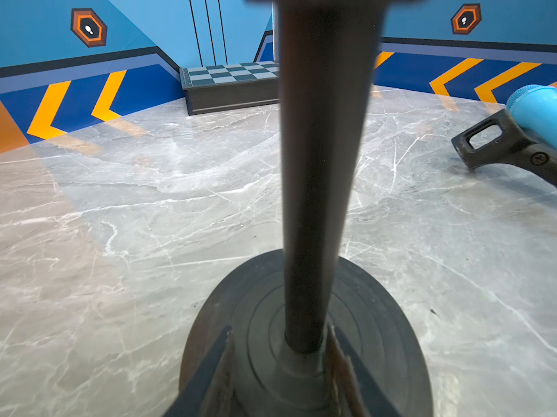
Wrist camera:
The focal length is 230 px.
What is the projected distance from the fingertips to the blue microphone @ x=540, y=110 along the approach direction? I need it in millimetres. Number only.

242

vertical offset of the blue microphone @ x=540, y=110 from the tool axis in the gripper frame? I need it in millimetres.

55 up

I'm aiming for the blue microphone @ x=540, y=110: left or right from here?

right

